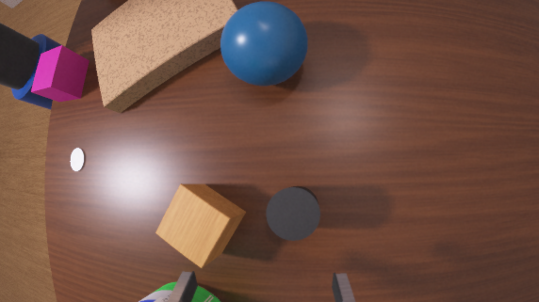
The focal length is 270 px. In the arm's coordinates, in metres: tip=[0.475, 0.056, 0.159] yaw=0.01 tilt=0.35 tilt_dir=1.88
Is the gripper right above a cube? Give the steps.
Cube: at (60, 74)
Spot straight below the gripper: (280, 247)
Error right in the image: about -0.205 m
Error up in the image: about 0.140 m
Image right, in the arm's axes = (cos(yaw), sin(yaw)) = (cos(0.01), sin(0.01)) = (1.000, 0.010)
Image up, in the arm's axes = (-sin(yaw), cos(yaw)) = (-0.010, 1.000)
Move = error right * image right + error up * image up = -0.205 * (1.000, 0.010) + 0.140 * (-0.010, 1.000) = (-0.206, 0.138) m
Goal = tip + move = (0.475, 0.056) + (-0.206, 0.138) = (0.269, 0.194) m
Length of the move = sqrt((-0.206)^2 + 0.138^2) = 0.248 m
Lined up (within 0.02 m)? 0.248 >= 0.02, so no
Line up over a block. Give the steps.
Block: at (200, 223)
Spot straight below the gripper: (280, 247)
Error right in the image: about -0.043 m
Error up in the image: about 0.021 m
Image right, in the arm's axes = (cos(yaw), sin(yaw)) = (cos(0.01), sin(0.01)) = (1.000, 0.010)
Image up, in the arm's axes = (-sin(yaw), cos(yaw)) = (-0.010, 1.000)
Move = error right * image right + error up * image up = -0.043 * (1.000, 0.010) + 0.021 * (-0.010, 1.000) = (-0.043, 0.021) m
Goal = tip + move = (0.475, 0.056) + (-0.043, 0.021) = (0.432, 0.077) m
Length of the move = sqrt((-0.043)^2 + 0.021^2) = 0.048 m
Lined up already (within 0.02 m)? 0.048 >= 0.02, so no
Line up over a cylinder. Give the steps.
Cylinder: at (293, 213)
Spot straight below the gripper: (280, 247)
Error right in the image: about 0.012 m
Error up in the image: about 0.030 m
Image right, in the arm's axes = (cos(yaw), sin(yaw)) = (cos(0.01), sin(0.01)) = (1.000, 0.010)
Image up, in the arm's axes = (-sin(yaw), cos(yaw)) = (-0.010, 1.000)
Move = error right * image right + error up * image up = 0.012 * (1.000, 0.010) + 0.030 * (-0.010, 1.000) = (0.012, 0.030) m
Goal = tip + move = (0.475, 0.056) + (0.012, 0.030) = (0.487, 0.086) m
Length of the move = sqrt(0.012^2 + 0.030^2) = 0.032 m
Lined up already (within 0.02 m)? 0.032 >= 0.02, so no
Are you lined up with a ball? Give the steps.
Ball: at (264, 43)
Spot straight below the gripper: (280, 247)
Error right in the image: about -0.002 m
Error up in the image: about 0.121 m
Image right, in the arm's axes = (cos(yaw), sin(yaw)) = (cos(0.01), sin(0.01)) = (1.000, 0.010)
Image up, in the arm's axes = (-sin(yaw), cos(yaw)) = (-0.010, 1.000)
Move = error right * image right + error up * image up = -0.002 * (1.000, 0.010) + 0.121 * (-0.010, 1.000) = (-0.003, 0.121) m
Goal = tip + move = (0.475, 0.056) + (-0.003, 0.121) = (0.472, 0.177) m
Length of the move = sqrt((-0.003)^2 + 0.121^2) = 0.121 m
Lined up (within 0.02 m)? 0.121 >= 0.02, so no
